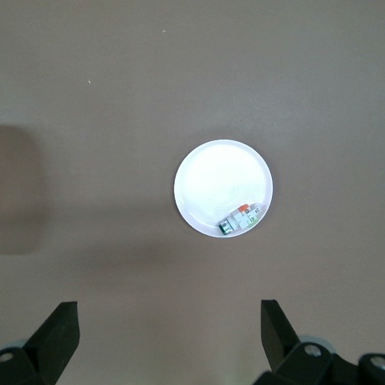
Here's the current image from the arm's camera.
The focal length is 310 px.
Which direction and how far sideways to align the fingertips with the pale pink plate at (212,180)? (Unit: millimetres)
Right by 58 mm.
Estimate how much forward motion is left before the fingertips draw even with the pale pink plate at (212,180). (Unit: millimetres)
Approximately 435 mm.
